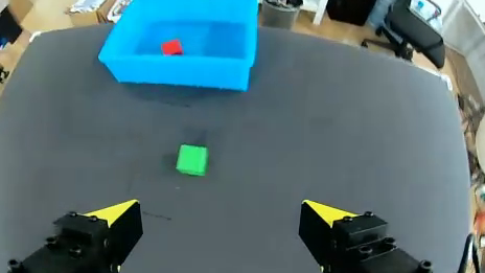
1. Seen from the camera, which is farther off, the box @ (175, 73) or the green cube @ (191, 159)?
box
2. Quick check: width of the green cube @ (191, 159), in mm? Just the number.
37
